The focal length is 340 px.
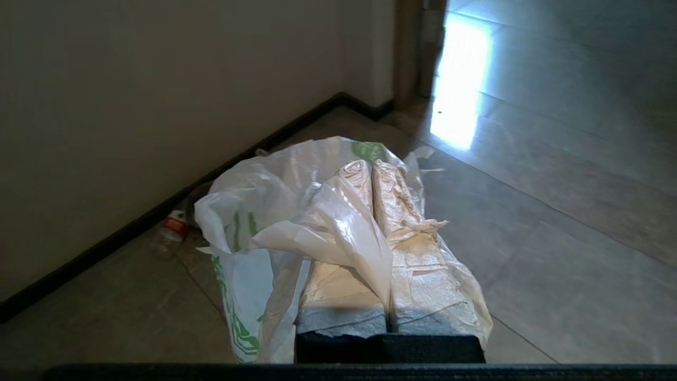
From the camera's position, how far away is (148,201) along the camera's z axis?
93.8 centimetres

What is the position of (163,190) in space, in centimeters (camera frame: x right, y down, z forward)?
(-49.4, -0.4, 95.4)

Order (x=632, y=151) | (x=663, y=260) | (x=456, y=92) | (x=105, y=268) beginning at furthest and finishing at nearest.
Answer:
(x=456, y=92) → (x=632, y=151) → (x=105, y=268) → (x=663, y=260)

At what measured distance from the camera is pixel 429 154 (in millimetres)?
1082

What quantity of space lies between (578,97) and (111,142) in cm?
149.8

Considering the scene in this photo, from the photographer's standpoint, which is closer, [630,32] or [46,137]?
[46,137]

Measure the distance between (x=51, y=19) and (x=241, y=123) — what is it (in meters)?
0.485

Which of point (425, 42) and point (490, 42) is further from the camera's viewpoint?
point (490, 42)

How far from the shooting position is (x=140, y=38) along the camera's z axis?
2.402 ft

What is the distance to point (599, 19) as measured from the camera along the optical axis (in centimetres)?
164.8

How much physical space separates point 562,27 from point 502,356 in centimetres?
165.2

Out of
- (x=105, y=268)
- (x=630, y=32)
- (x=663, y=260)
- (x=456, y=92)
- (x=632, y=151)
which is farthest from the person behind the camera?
(x=630, y=32)

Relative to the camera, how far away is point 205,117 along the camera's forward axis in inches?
36.81

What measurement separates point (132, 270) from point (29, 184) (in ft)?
0.984

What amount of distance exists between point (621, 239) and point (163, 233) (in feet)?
3.788

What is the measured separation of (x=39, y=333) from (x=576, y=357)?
1.170m

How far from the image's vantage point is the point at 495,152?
1065 mm

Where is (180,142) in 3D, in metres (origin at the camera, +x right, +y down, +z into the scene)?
(-0.430, -0.133, 0.920)

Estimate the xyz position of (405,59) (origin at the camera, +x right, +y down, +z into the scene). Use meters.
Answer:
(0.222, -0.439, 1.121)

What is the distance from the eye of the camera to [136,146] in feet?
2.759

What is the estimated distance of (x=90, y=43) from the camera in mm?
676

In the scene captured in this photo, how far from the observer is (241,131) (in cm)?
104.4

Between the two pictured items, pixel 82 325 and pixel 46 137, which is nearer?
pixel 46 137
